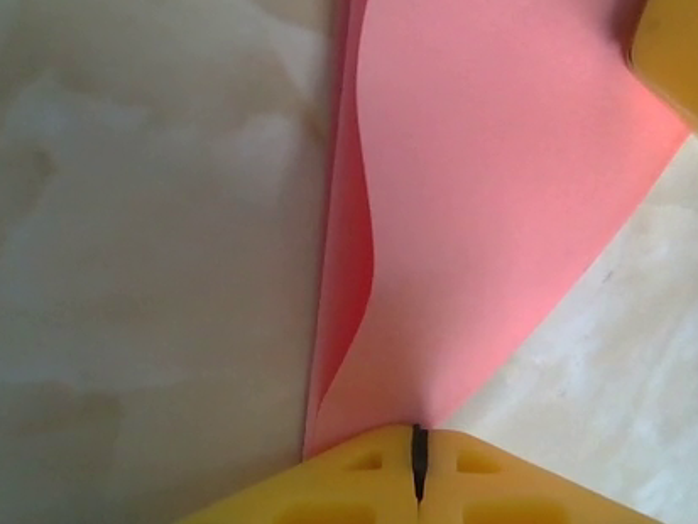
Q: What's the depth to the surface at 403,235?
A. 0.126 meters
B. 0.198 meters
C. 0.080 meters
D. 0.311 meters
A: C
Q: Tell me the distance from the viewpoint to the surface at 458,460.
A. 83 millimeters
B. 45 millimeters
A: A
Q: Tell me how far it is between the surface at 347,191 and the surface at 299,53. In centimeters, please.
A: 1.6 centimeters
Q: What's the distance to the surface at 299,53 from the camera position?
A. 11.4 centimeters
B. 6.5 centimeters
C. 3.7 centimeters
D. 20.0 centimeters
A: B
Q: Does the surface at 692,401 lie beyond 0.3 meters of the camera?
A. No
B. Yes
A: A
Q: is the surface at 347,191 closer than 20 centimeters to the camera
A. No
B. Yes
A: B
